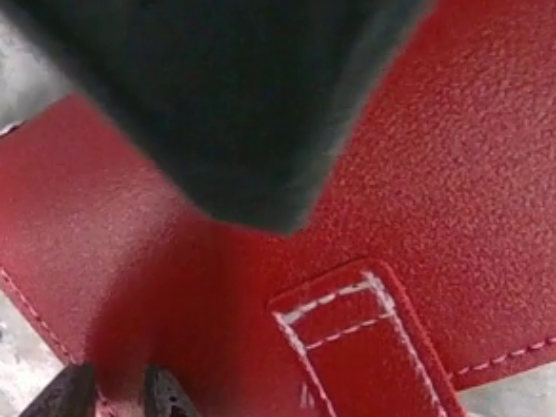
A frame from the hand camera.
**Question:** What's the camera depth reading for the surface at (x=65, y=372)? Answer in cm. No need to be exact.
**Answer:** About 13 cm.

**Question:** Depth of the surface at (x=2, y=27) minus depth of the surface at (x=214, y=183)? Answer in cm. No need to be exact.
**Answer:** About 6 cm.

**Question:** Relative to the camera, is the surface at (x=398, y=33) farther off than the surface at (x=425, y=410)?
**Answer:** No.

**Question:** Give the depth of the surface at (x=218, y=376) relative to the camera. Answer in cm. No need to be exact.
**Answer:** About 16 cm.

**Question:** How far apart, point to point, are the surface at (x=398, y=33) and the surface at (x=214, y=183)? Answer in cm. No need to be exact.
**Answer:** About 3 cm.

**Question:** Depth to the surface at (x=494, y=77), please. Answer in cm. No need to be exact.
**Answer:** About 14 cm.

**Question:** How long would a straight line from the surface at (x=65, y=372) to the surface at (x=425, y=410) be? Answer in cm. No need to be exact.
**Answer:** About 6 cm.

